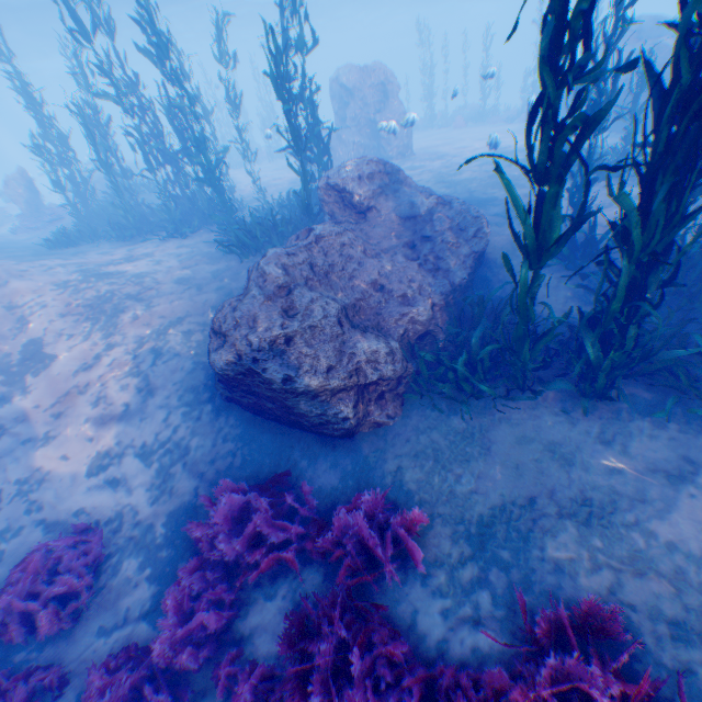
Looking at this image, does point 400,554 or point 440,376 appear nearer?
point 400,554

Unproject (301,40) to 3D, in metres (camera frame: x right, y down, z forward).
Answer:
(-1.28, -7.95, 8.98)

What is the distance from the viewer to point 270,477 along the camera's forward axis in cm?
542

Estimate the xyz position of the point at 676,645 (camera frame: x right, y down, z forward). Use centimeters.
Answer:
(284, 257, 306)

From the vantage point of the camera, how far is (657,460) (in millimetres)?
4363

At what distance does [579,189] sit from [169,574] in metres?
9.98

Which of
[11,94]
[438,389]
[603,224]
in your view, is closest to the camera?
[438,389]

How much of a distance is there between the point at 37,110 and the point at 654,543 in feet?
70.4

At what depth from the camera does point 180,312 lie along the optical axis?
8.07 metres

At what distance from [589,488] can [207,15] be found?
51311 mm

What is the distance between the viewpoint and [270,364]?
5215mm

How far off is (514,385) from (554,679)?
11.7ft

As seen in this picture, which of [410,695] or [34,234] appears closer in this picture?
[410,695]

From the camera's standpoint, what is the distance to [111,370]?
7.20 metres

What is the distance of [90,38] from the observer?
9828mm

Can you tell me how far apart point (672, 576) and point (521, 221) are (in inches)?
154

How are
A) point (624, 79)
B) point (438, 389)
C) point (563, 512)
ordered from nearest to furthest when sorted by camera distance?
point (563, 512), point (438, 389), point (624, 79)

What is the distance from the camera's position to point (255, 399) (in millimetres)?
6066

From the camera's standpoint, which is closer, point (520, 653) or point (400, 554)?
point (520, 653)

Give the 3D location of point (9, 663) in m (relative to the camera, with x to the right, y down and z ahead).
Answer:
(-4.48, 4.09, 4.60)

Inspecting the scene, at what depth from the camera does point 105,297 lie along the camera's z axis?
28.2 feet

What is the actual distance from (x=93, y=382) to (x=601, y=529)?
8.69 m

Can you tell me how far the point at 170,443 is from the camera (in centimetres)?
634
